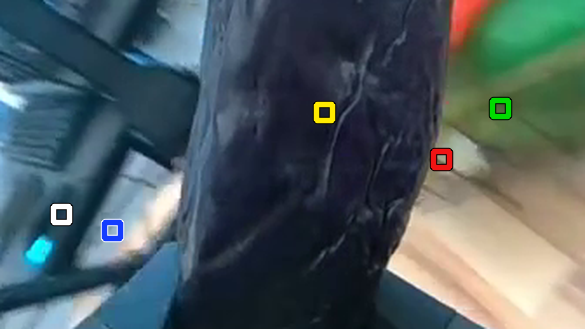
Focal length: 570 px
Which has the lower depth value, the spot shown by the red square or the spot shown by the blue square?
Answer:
spot shown by the red square
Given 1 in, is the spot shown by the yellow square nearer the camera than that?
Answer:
no
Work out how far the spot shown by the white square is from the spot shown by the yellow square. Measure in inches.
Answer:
32.4
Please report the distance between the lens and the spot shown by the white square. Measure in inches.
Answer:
31.9
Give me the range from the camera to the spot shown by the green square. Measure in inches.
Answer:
13.6
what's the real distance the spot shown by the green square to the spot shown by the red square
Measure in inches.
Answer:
2.9
